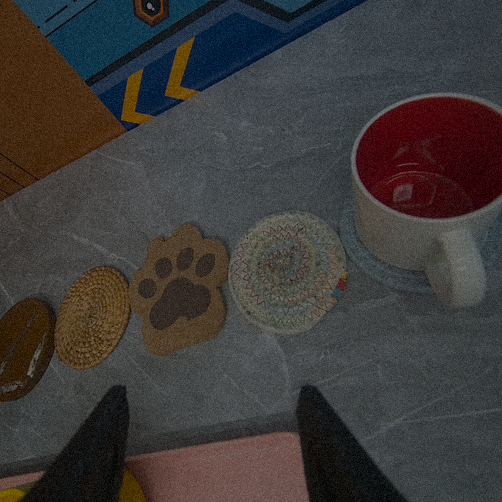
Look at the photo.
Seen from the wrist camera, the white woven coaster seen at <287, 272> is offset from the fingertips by 65 mm right.
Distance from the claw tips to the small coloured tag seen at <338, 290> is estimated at 176 mm.
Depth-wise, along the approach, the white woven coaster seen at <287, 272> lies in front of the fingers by 157 mm.
